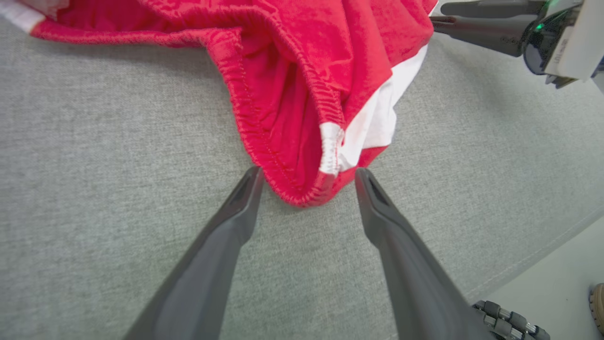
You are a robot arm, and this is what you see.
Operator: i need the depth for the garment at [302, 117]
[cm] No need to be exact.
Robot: That's 11cm.
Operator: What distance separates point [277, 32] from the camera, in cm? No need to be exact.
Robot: Around 10cm.
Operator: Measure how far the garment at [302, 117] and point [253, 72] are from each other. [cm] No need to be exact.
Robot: Looks like 3cm.
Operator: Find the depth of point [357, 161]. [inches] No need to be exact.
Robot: I'd estimate 5in.
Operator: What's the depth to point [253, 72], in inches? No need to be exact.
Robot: It's roughly 5in from the lens.
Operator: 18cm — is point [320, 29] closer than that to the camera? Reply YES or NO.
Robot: YES
